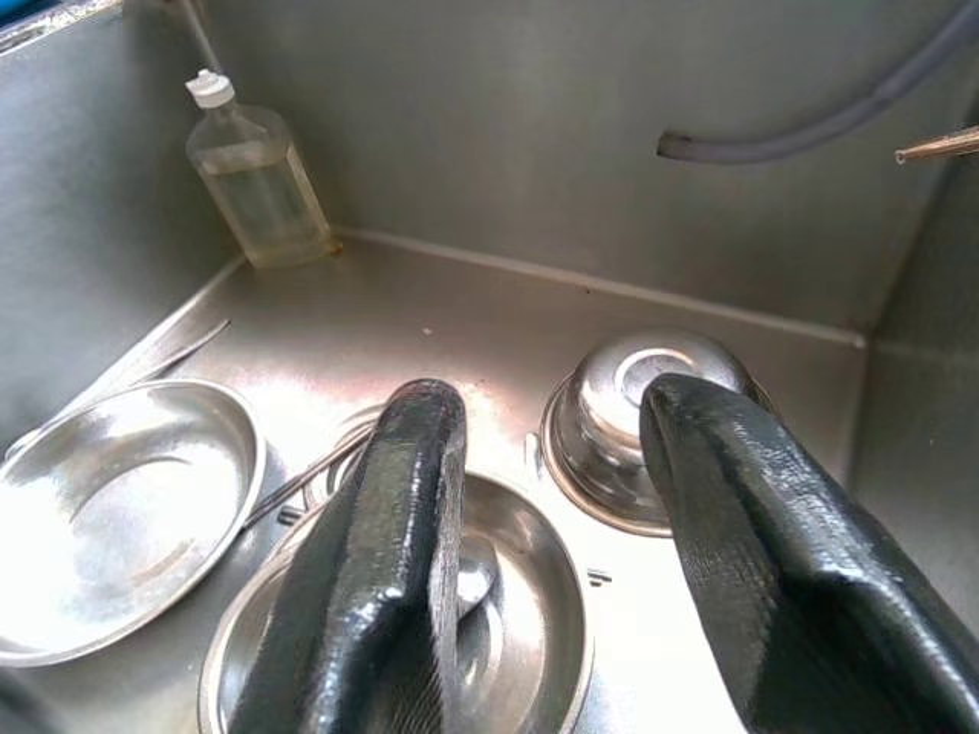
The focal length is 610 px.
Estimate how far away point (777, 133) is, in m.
0.330
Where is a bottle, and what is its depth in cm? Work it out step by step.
Position in the image: (257, 178)
Edge pixels: (202, 70), (298, 263)
Apparent size = sqrt((298 - 202)^2 + (263 - 70)^2) = 216 px
Physical size: about 17.1 cm
Distance from the camera = focal length * physical size / apparent size = 610 * 17.1 / 216 = 48.3 cm
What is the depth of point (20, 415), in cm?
44.8
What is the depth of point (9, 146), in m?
0.400
